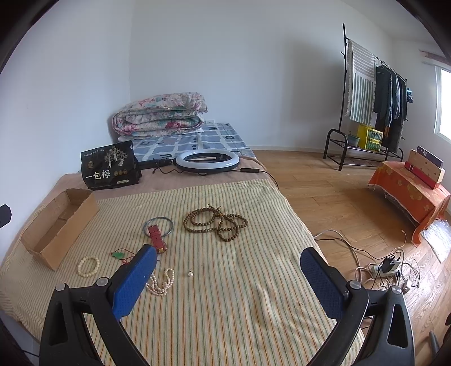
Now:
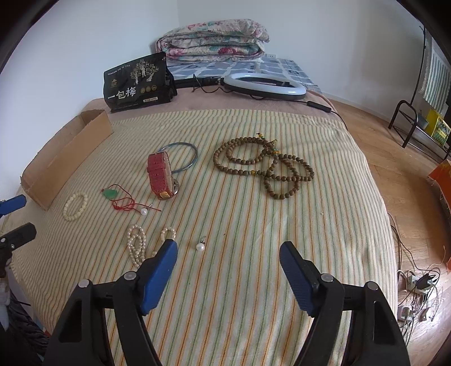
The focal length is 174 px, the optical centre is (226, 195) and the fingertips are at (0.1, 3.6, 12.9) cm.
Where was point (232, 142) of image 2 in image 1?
[193, 213]
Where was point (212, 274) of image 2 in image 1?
[201, 286]
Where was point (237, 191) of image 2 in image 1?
[203, 241]
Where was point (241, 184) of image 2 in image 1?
[204, 237]
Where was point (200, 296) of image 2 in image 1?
[198, 299]
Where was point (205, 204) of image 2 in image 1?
[186, 252]
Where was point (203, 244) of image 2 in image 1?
[192, 273]
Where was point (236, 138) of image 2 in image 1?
[195, 210]
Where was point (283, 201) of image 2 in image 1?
[231, 242]
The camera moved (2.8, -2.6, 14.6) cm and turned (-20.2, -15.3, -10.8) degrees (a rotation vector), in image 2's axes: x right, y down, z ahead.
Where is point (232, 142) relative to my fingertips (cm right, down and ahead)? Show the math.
Match in image 1: (193, 213)
Lens distortion: too large to triangulate
Depth by eye ≈ 26.0 cm
Right of the camera ≈ 0.9 cm
Down from the camera ≈ -8.3 cm
Offset = (right, down, depth) - fingertips = (0.9, -8.3, 26.0) - (0.1, 3.6, 12.9) = (0.8, -11.9, 13.1) cm
Between the fingers? no
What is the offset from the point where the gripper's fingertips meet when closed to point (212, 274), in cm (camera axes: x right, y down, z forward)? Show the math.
Match in image 1: (201, 286)
Lens distortion: too large to triangulate
Depth by eye ≈ 15.3 cm
Right of the camera ≈ -1.3 cm
Down from the camera ≈ 7.6 cm
Offset = (right, down, depth) - fingertips = (-1.3, 7.6, 15.3) - (0.1, 3.6, 12.9) = (-1.4, 4.0, 2.4) cm
Between the fingers? no
